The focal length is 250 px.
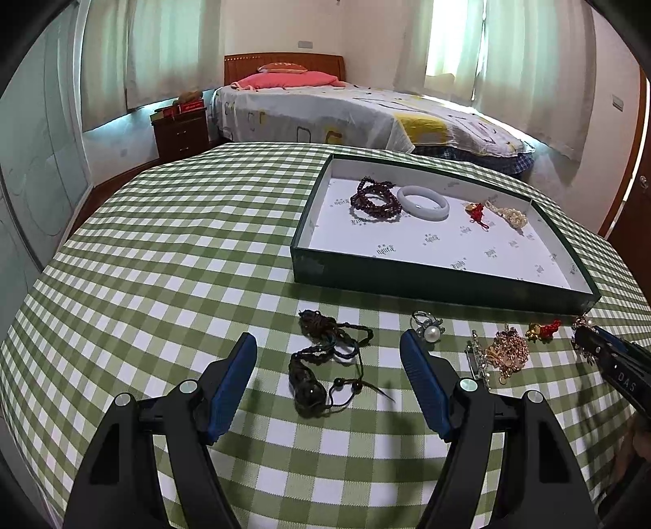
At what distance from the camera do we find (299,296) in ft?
0.594

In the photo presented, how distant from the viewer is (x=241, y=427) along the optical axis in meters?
0.111

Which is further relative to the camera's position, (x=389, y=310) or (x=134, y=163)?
(x=134, y=163)

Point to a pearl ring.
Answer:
(427, 326)

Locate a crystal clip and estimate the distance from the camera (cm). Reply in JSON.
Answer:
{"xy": [478, 358], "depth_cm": 13.7}

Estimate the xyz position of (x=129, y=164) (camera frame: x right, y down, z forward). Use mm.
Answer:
(-1840, -996, 1593)

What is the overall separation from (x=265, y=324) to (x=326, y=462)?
0.319ft

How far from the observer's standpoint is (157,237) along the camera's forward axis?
0.739ft

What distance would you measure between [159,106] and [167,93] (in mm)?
148

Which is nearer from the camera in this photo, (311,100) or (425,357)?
(425,357)

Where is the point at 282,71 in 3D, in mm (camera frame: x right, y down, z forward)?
(-395, -1726, 1604)

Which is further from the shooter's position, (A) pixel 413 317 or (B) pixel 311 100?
(B) pixel 311 100

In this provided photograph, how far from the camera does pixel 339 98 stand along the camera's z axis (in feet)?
2.059

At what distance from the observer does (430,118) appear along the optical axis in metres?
0.569

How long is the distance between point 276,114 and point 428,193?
2.986 ft

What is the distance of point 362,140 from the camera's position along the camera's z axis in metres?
0.609

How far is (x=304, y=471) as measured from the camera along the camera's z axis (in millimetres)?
97

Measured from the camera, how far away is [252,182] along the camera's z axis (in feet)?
1.040

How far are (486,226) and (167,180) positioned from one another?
494 mm

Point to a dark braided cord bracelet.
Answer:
(308, 393)
